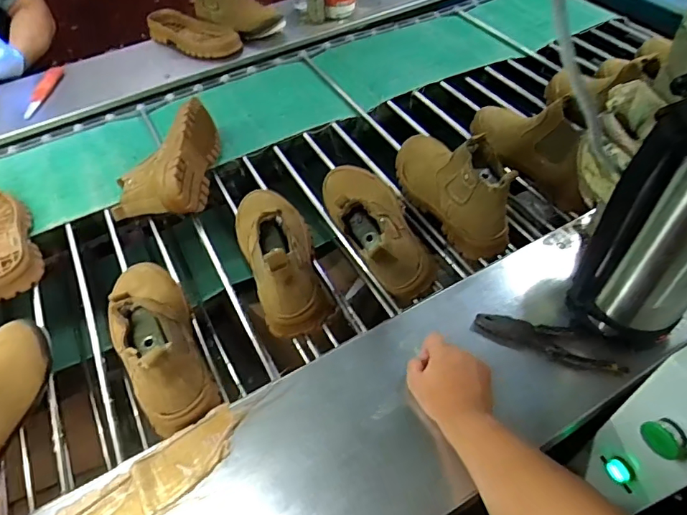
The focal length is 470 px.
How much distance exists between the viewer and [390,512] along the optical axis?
1.704 ft

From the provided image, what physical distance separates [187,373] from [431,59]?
0.993 meters

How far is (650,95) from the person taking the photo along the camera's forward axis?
21.35 inches

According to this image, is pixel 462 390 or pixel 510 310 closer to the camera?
pixel 462 390

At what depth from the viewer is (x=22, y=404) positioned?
64.2 cm

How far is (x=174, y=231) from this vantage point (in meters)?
1.385

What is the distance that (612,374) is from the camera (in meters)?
0.596

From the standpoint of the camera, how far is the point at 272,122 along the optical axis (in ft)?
3.540

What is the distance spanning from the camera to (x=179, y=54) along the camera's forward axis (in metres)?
1.254

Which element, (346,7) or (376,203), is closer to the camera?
(376,203)

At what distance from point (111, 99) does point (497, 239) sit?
38.93 inches

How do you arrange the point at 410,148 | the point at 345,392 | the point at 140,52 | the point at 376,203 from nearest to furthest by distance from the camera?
the point at 345,392 < the point at 376,203 < the point at 410,148 < the point at 140,52

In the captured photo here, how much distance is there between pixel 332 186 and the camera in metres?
0.854

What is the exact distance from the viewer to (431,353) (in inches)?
22.97

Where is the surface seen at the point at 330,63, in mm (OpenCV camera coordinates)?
(-34, -519, 1263)

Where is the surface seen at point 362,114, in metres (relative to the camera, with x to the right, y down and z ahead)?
(0.043, -0.321, 1.059)

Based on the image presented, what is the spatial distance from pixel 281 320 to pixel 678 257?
488 mm

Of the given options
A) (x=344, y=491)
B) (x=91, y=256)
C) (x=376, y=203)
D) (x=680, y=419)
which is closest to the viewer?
(x=680, y=419)

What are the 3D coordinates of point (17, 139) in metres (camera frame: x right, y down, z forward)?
(-0.756, -0.274, 1.116)

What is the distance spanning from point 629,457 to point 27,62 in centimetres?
162.3

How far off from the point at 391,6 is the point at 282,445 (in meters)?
1.294

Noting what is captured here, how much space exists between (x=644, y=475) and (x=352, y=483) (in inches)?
13.75

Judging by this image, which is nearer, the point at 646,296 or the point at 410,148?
the point at 646,296
